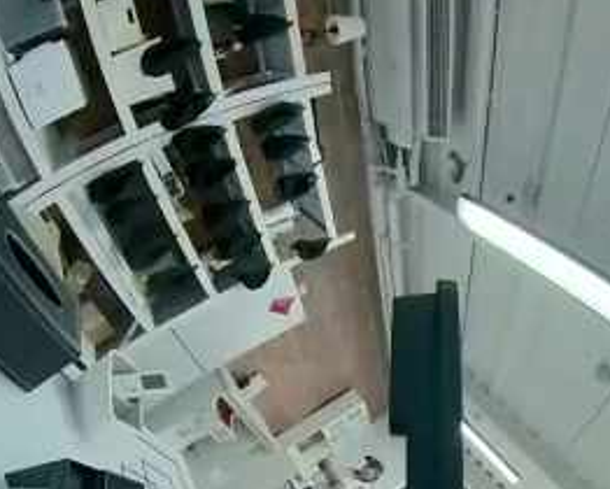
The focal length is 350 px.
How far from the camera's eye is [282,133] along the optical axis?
2191 millimetres

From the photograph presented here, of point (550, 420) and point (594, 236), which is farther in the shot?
point (550, 420)

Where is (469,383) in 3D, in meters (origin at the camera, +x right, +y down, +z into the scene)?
(1.783, 1.509, 3.392)

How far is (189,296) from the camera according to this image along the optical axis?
245.9cm

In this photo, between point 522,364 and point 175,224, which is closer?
point 175,224

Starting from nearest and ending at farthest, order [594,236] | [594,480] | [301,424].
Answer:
1. [594,236]
2. [594,480]
3. [301,424]

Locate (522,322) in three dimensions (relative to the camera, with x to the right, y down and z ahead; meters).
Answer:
(1.767, 0.577, 2.467)

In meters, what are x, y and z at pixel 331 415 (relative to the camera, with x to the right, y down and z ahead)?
(0.263, 2.285, 4.433)

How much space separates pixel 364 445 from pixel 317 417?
1.147 m

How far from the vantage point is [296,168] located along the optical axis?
8.169 ft

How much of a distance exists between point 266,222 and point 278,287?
50.3 cm

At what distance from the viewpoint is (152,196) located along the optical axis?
2.040 m

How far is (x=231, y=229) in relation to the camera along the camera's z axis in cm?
225.8

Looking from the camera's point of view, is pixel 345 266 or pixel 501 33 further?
pixel 345 266

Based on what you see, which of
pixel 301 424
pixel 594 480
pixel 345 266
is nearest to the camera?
pixel 594 480

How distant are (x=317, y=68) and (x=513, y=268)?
2.169 metres

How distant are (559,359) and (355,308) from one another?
7.786ft

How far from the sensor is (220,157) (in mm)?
2090

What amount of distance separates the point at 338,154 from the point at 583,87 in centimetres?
200.4

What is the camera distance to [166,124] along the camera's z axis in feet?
6.105

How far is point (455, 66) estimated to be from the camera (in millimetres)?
2313

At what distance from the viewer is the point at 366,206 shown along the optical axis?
3.515 metres

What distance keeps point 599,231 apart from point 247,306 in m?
2.375
